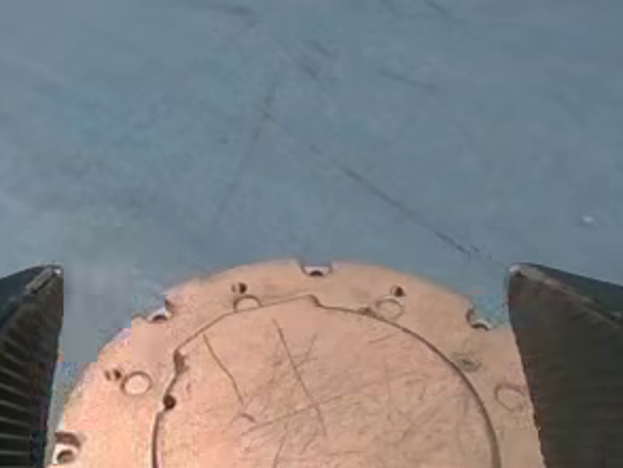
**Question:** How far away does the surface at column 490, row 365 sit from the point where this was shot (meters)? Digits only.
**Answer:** 0.162

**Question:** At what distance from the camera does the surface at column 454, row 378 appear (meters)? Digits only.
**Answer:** 0.151

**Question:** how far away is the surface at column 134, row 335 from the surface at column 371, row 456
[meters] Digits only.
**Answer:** 0.054

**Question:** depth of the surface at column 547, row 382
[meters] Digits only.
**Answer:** 0.101

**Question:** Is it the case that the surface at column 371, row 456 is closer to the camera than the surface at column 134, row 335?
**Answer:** Yes.

